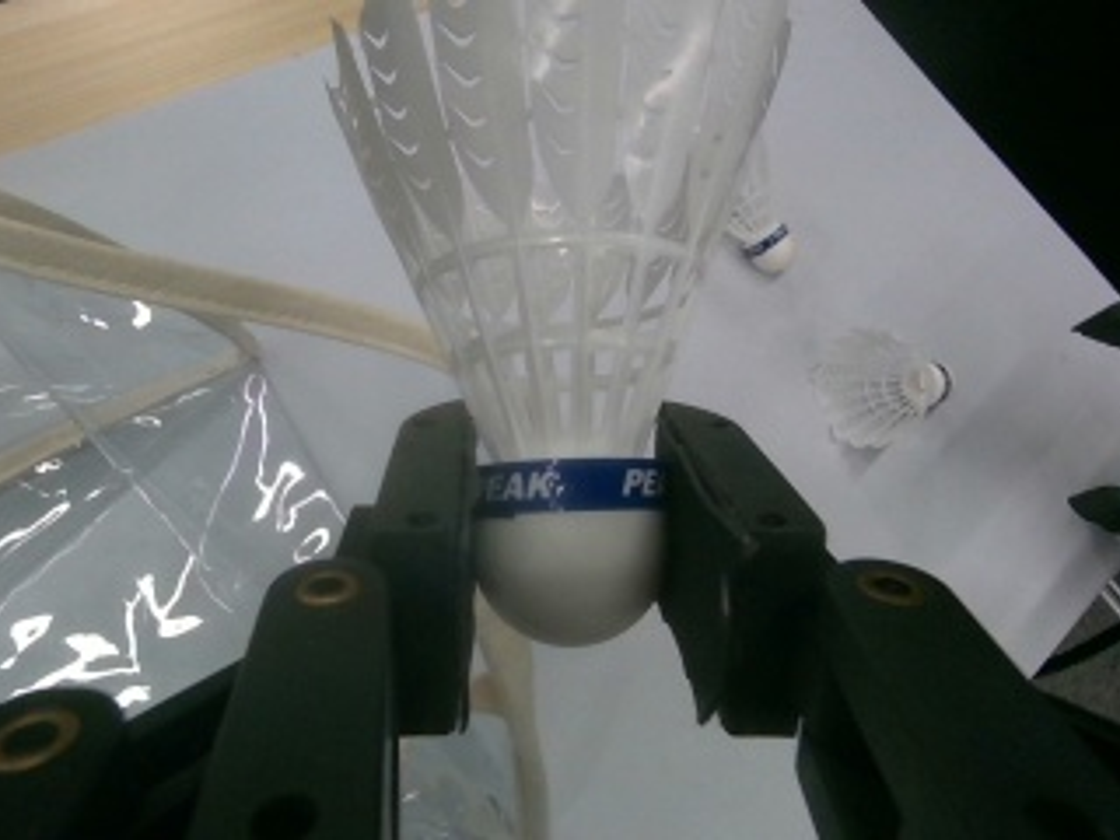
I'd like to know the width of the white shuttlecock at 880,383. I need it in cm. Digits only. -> 6.5
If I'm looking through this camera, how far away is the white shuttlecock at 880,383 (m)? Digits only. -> 0.438
